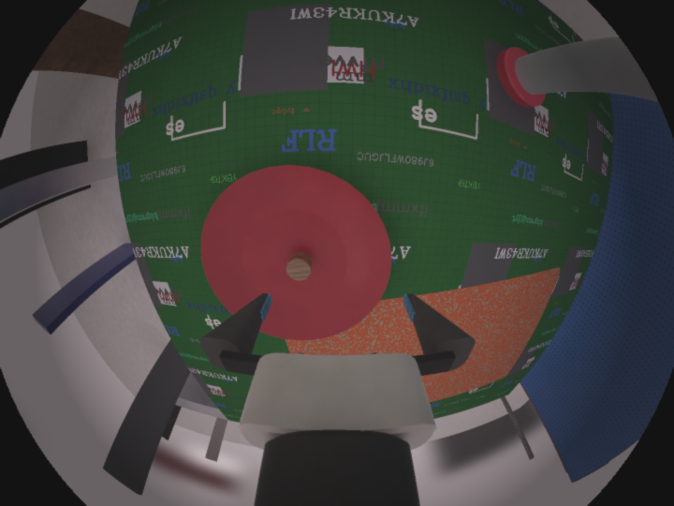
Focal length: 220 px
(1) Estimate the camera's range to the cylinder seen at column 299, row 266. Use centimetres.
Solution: 24.6cm
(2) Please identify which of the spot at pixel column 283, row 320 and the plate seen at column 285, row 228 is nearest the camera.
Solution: the plate seen at column 285, row 228
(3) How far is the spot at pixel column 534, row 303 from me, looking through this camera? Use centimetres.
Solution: 33.0cm
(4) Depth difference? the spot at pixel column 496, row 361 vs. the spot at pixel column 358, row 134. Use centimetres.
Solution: 19.3cm
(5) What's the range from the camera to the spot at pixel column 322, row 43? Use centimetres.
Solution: 16.3cm
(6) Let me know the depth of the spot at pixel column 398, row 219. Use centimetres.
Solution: 25.3cm
